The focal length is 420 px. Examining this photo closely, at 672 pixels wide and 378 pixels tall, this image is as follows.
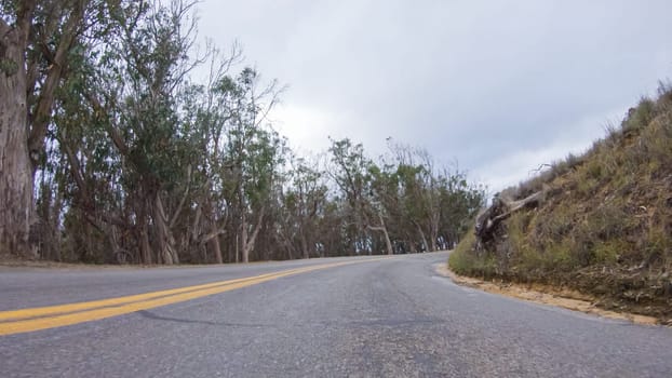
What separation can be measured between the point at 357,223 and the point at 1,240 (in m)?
37.1

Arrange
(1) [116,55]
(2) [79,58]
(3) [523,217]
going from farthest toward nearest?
(1) [116,55], (2) [79,58], (3) [523,217]

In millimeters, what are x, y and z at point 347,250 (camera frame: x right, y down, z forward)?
(1492, 8026, 55688)

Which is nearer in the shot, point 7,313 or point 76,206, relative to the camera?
point 7,313

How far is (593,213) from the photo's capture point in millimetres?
5074

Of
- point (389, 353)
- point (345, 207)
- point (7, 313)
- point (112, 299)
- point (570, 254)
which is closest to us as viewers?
point (389, 353)

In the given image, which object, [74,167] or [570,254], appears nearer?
[570,254]

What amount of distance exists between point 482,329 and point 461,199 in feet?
144

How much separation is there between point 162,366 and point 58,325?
99cm

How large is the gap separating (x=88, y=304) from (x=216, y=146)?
20.6 metres

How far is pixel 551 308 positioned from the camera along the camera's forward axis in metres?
3.85

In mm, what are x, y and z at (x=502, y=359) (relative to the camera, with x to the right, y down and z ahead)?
(754, 769, 1914)

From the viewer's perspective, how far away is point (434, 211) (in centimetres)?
4138

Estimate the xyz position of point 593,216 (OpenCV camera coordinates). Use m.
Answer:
(3.04, 0.32, 5.00)

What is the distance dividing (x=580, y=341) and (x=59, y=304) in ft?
11.3

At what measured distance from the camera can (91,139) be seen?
66.3ft

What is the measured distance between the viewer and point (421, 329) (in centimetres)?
252

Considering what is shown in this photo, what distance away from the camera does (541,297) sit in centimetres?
465

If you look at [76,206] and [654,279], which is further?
[76,206]

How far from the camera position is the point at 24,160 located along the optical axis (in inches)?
409

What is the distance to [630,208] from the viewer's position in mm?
4602

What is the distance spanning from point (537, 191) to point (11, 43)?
40.5 feet

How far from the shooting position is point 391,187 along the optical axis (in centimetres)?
4262
